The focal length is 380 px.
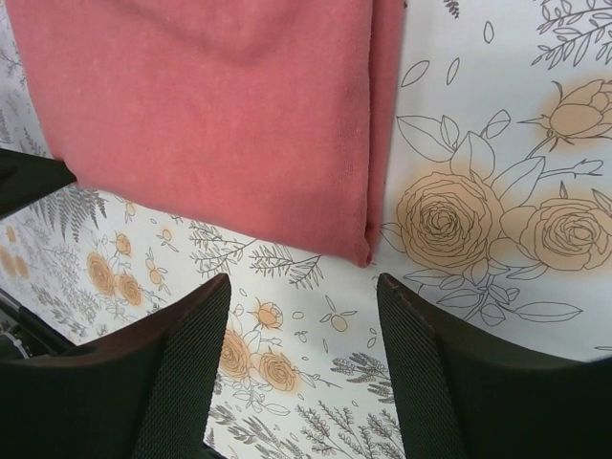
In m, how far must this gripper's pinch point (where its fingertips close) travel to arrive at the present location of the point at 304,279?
0.047

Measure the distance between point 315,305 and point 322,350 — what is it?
1.07 inches

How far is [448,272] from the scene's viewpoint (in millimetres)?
153

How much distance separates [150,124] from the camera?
0.660ft

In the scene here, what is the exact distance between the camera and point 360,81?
0.443 ft

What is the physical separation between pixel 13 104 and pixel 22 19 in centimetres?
12.0

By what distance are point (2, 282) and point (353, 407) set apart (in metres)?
0.493

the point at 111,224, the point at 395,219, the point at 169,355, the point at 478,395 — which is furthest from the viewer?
the point at 111,224

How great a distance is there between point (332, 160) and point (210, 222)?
81 mm

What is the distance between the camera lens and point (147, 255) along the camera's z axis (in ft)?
0.888

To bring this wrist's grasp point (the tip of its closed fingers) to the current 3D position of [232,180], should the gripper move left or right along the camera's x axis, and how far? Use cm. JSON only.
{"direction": "left", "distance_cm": 3.4}

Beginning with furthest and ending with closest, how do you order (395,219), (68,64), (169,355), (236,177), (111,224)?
(111,224), (68,64), (236,177), (395,219), (169,355)

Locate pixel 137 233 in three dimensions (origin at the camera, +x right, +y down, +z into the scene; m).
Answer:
(-0.122, 0.000, 0.270)

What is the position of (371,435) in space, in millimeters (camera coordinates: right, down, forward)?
(36, 110, 204)

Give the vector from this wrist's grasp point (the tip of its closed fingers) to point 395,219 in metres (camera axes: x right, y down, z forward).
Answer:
(0.039, -0.025, 0.010)

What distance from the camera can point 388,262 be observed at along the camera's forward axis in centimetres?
16.7

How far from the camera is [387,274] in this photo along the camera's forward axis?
143 mm

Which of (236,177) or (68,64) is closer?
(236,177)

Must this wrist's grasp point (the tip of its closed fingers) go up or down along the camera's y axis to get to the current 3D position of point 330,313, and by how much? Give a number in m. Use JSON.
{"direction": "down", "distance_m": 0.022}

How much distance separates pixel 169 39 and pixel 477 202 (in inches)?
6.40

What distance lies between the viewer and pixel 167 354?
8.5cm

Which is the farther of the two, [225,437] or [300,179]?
[225,437]

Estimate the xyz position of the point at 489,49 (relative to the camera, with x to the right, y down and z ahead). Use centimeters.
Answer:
(6.0, -6.1, 12.3)

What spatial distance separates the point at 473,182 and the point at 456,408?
0.091 metres

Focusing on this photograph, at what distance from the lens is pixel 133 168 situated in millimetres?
213

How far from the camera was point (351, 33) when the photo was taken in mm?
130

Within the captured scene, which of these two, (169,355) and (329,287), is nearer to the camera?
(169,355)
